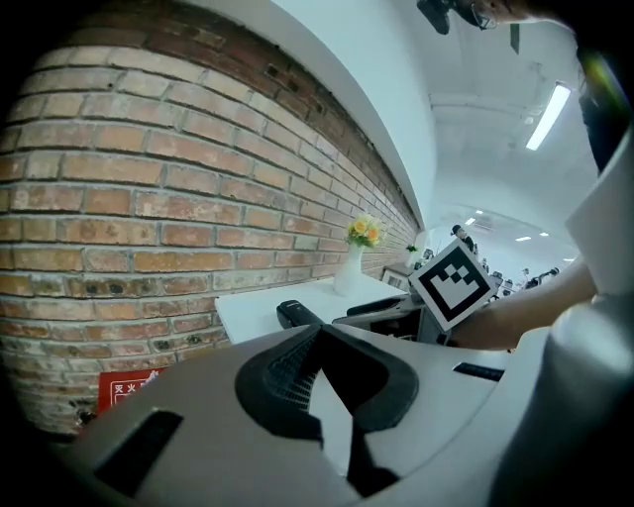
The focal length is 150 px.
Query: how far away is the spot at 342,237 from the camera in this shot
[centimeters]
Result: Its depth is about 67.8 centimeters.
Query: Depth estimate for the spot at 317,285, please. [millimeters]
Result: The depth is 574 millimeters.
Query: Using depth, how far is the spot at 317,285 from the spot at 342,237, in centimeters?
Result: approx 25.3 centimeters
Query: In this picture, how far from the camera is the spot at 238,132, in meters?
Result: Its depth is about 0.257 meters.
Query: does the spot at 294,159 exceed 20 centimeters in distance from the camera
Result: yes
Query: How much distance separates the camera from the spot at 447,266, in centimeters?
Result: The spot at 447,266 sits about 11.1 centimeters away.
